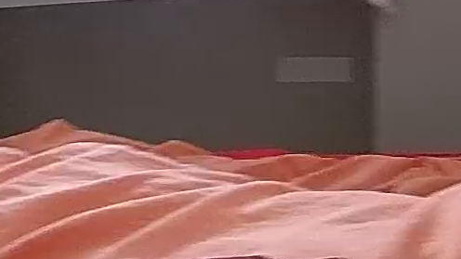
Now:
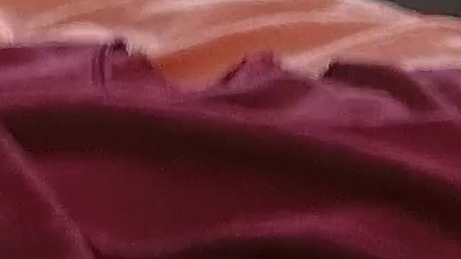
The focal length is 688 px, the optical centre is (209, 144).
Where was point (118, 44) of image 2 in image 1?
out of view
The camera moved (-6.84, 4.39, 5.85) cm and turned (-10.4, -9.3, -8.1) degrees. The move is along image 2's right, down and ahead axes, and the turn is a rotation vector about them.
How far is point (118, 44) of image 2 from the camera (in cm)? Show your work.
Same point in image 1: out of view, so can't triangulate
Depth ~ 46.6 cm
